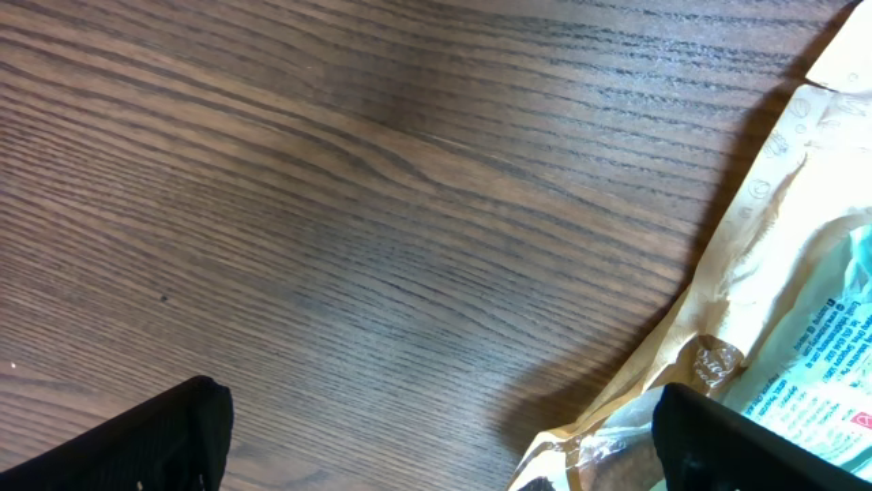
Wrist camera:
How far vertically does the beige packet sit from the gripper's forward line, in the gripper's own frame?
Up by 1.2 in.
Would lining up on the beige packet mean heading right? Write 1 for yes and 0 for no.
1
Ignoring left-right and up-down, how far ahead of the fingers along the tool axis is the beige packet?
2.0 in.
